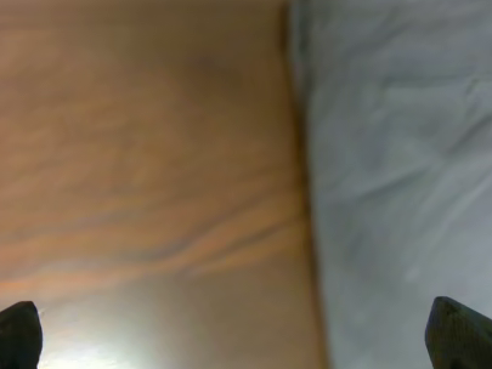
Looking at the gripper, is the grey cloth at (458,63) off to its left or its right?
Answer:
To line up with the grey cloth, the gripper must shift right.
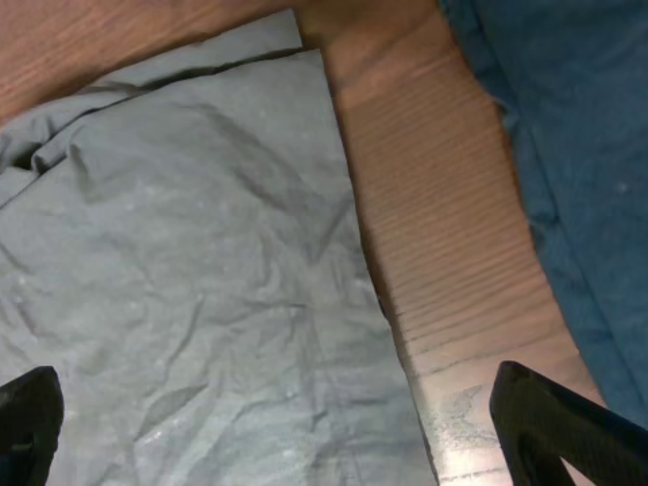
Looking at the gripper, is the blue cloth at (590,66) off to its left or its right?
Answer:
To line up with the blue cloth at (590,66), the gripper must shift right.
